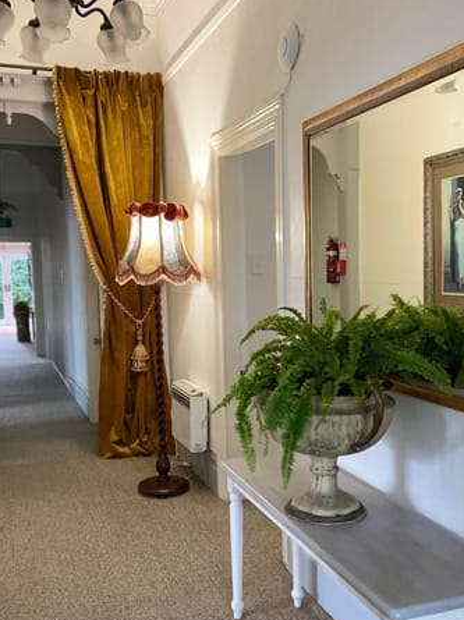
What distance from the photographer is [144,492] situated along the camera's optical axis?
3868 millimetres

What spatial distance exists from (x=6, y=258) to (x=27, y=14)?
42.1 ft

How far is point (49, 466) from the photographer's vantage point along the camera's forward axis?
4.57 meters

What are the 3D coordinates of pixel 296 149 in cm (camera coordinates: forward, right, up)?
(259, 26, 65)

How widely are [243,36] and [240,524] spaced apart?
221 cm

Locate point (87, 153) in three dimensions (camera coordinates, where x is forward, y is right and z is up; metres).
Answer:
(4.31, -0.97, 1.04)

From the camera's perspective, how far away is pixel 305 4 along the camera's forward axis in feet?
7.94

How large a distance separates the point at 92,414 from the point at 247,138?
3615 millimetres

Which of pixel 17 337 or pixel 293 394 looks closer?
pixel 293 394

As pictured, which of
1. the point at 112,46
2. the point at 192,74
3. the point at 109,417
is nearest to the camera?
the point at 112,46

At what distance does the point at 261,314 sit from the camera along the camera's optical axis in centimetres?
366

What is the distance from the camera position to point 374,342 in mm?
1690

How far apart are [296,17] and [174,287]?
2.32m

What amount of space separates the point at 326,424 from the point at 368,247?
707mm

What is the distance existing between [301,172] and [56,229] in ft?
19.4

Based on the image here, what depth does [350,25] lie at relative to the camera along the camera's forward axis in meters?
2.12

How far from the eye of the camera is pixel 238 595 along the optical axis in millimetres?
2450

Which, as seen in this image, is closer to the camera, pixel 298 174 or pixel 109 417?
pixel 298 174

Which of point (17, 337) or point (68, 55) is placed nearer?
point (68, 55)

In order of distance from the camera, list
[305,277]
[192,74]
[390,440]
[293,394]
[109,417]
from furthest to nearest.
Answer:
1. [109,417]
2. [192,74]
3. [305,277]
4. [390,440]
5. [293,394]

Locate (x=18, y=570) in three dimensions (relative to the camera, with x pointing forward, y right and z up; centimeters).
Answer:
(296, -100, -122)

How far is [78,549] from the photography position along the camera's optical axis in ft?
10.4

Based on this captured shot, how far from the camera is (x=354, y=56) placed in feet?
6.91
